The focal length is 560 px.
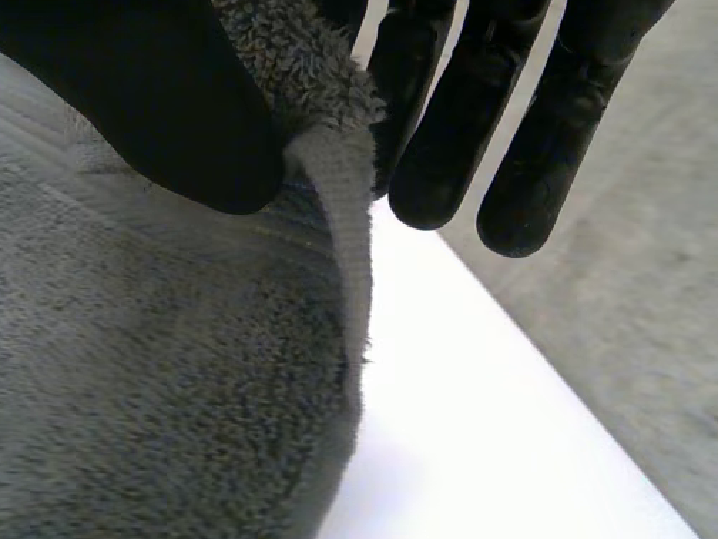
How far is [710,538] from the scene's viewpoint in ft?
1.532

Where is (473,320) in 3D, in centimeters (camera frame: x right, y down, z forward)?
(10.7, 4.7, 53.2)

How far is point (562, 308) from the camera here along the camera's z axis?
55.6 cm

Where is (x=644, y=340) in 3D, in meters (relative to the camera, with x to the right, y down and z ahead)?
(0.255, 0.063, 0.508)

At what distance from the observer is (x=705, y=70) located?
0.495 m

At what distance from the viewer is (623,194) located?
20.87 inches

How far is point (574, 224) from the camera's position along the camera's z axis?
0.555 m

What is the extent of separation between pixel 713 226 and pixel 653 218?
47mm

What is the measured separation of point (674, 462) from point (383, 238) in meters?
0.318

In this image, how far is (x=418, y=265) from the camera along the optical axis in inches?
21.73

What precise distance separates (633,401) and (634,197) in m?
0.185

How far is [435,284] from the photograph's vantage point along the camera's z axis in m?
0.542

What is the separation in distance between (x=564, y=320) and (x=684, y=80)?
0.245 metres

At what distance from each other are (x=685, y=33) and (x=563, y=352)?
0.316m

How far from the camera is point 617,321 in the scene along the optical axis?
524 millimetres

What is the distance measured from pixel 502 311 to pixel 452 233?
108 millimetres

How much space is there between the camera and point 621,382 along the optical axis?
51.7cm

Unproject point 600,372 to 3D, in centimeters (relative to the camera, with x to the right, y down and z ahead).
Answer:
(22.3, 9.5, 52.8)
